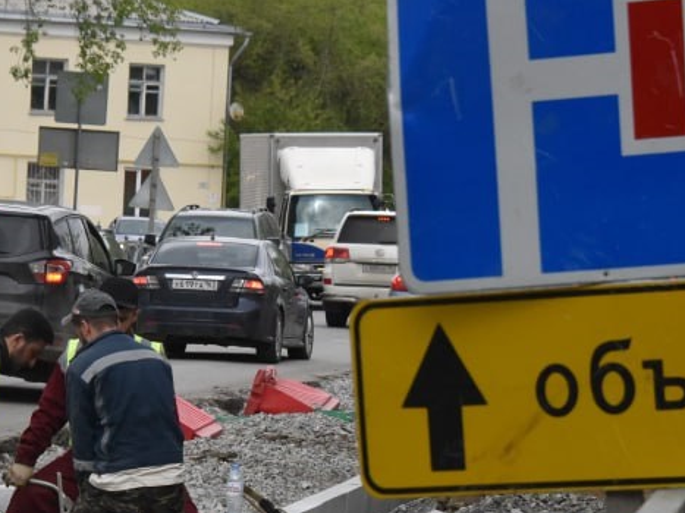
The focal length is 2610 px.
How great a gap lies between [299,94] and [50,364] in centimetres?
5357

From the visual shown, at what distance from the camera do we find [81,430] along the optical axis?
11.5 meters

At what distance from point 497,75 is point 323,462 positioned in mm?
15391

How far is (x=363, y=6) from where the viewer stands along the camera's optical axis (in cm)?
7633

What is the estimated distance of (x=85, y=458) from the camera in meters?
11.5

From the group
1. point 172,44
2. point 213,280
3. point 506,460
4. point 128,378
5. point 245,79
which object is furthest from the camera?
point 245,79

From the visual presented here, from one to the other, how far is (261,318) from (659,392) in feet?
87.9

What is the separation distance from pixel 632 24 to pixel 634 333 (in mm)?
531

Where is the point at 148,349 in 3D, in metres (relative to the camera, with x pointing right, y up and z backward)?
(-0.85, -0.41, -11.50)

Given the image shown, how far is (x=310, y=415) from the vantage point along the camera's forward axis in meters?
22.8

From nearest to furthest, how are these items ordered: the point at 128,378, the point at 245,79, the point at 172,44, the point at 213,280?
the point at 128,378 → the point at 213,280 → the point at 172,44 → the point at 245,79

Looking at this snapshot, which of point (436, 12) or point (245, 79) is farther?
point (245, 79)

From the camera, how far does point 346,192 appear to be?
49.9 m

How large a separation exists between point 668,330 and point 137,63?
7415cm

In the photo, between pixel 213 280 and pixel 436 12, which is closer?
pixel 436 12

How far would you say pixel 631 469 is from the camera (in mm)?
4266

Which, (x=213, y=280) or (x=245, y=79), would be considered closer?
(x=213, y=280)

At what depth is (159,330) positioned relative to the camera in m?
31.4

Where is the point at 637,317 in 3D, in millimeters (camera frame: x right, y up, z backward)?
(478, -100, -4282)

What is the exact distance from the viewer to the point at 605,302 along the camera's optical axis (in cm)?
429

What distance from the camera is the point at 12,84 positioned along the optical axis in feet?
252

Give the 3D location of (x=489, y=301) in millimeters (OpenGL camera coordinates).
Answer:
(241, -74, -4331)

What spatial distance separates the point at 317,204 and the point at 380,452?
150 feet
